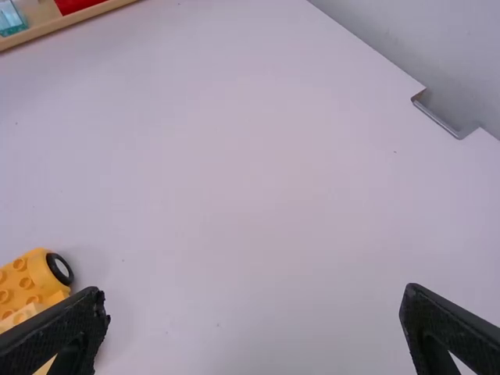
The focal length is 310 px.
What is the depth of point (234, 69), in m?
0.34
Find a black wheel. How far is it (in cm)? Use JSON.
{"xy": [59, 267], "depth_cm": 22.6}
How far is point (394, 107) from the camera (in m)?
0.32
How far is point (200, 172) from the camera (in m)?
0.28
